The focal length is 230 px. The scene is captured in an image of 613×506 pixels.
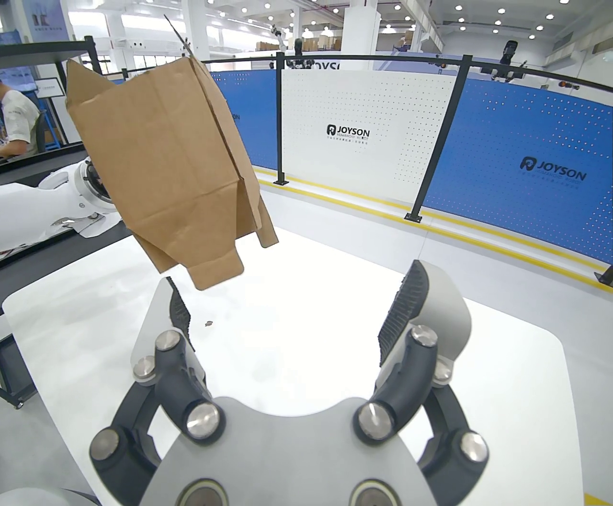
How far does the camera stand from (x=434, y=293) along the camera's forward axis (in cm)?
8.1

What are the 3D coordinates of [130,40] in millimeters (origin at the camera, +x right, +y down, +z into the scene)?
(-3304, -4146, 4138)

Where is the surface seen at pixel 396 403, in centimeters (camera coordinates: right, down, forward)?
(2.6, 4.1, 6.2)

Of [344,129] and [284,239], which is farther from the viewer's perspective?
[344,129]

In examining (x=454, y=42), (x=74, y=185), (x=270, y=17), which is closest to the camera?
(x=74, y=185)

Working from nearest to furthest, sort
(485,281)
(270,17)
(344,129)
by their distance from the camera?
(485,281)
(344,129)
(270,17)

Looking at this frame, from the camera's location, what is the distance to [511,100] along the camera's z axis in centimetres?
128.9

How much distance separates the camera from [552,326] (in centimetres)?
121.2

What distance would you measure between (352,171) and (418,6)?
457.1cm

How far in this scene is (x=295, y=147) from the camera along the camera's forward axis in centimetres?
195.3

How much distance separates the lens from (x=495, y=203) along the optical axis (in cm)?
157.2

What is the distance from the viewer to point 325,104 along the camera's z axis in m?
1.69

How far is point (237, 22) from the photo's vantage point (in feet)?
15.92

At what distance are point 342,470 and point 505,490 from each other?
15.26 inches

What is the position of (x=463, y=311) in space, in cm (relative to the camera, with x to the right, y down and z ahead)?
(5.5, 2.0, 7.7)

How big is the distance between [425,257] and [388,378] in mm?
1749

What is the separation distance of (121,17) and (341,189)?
5860mm

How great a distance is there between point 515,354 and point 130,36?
276.91 inches

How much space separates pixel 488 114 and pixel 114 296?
2.03 meters

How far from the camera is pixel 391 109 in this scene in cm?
155.4

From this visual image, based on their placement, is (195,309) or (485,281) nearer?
(195,309)

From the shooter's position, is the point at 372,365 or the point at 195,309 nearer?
the point at 372,365

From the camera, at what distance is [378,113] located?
1.59 m
